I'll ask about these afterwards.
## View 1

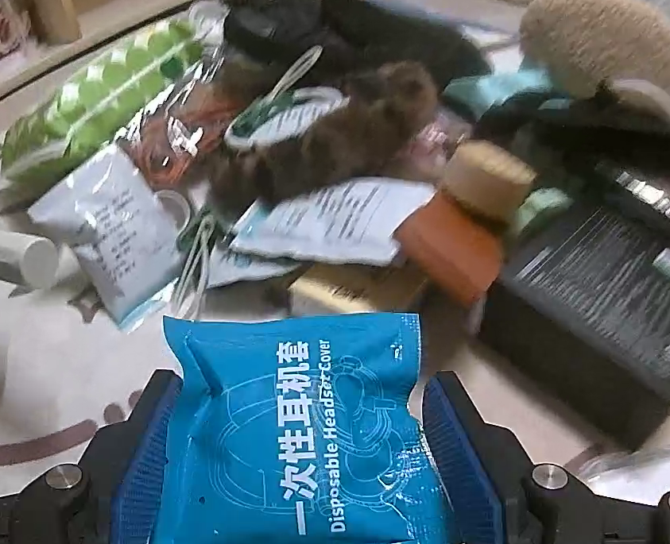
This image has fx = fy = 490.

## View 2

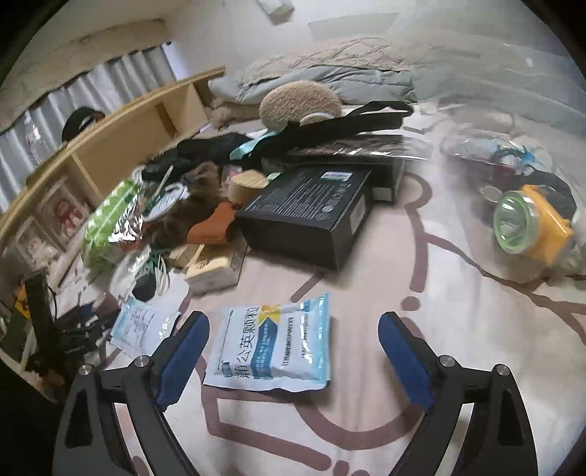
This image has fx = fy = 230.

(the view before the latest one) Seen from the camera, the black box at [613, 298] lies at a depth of 18.9 cm.
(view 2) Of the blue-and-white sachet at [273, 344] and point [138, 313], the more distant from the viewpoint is point [138, 313].
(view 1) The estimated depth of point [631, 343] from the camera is 17.1 cm.
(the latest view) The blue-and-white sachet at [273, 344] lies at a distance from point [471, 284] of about 14.8 cm.
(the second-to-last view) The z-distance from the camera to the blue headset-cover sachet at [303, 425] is 10.0 cm.
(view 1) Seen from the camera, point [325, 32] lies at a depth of 34.7 cm.
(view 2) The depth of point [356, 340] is 13.2 cm.
